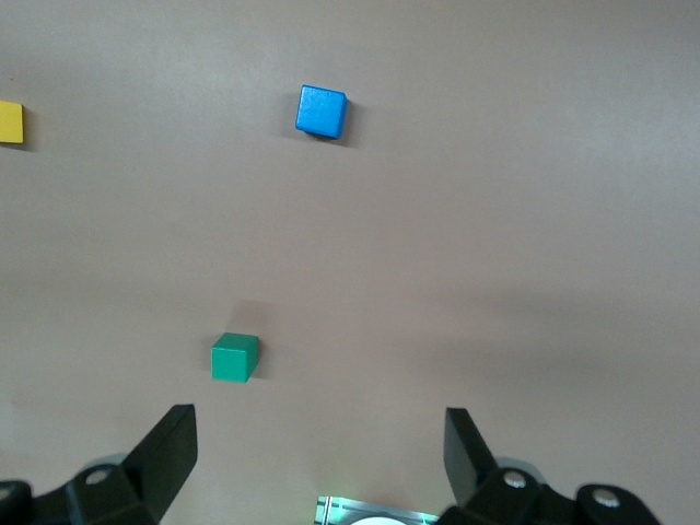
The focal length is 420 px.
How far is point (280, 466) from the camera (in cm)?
65.8
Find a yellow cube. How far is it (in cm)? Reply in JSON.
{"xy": [8, 131], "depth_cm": 54.1}
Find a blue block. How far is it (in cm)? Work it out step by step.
Location: (322, 106)
Edge pixels: (298, 107), (343, 116)
Apparent size = √((343 - 298)² + (116 - 107)²) = 46 px
Physical size ≈ 5.3 cm
Depth = focal length · physical size / apparent size = 420 · 5.3 / 46 = 48.4 cm
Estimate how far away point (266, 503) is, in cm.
67.7
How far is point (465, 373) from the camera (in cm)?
60.0
